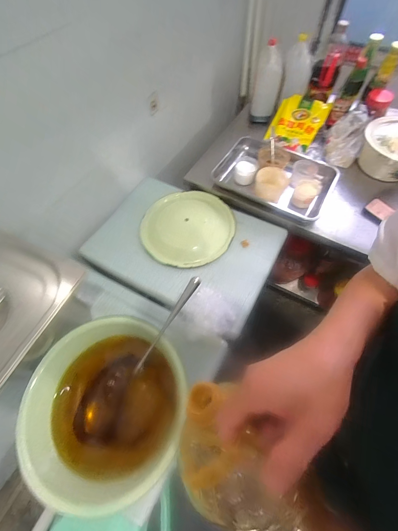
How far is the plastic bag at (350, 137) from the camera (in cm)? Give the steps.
Opposite edges: (360, 107), (339, 168)
Real span: about 22.4 cm
Span in the image = sqrt((360 - 339)^2 + (168 - 107)^2) = 65 px
Focal length: about 240 px
Depth = focal length * real span / span in the image = 240 * 22.4 / 65 = 82.7 cm
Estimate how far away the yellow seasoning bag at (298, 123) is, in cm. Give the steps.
Opposite edges: (317, 100), (292, 150)
Real span: about 20.9 cm
Span in the image = sqrt((317 - 292)^2 + (150 - 100)^2) = 56 px
Depth = focal length * real span / span in the image = 240 * 20.9 / 56 = 89.6 cm
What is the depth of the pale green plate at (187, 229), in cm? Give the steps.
Opposite edges: (139, 229), (235, 229)
Real span: about 31.5 cm
Span in the image = 235 - 139 = 96 px
Depth = focal length * real span / span in the image = 240 * 31.5 / 96 = 78.8 cm
